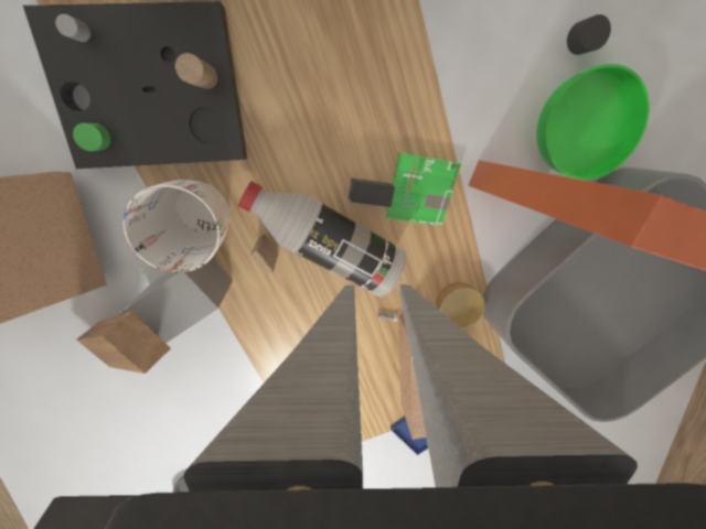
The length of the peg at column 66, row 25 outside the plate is 18 millimeters.
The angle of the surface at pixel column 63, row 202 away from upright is 35°.
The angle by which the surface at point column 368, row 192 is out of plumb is 90°.
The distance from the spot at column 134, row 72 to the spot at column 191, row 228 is 156 millimeters.
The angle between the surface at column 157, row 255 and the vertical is 2°.
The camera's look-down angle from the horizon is 68°.
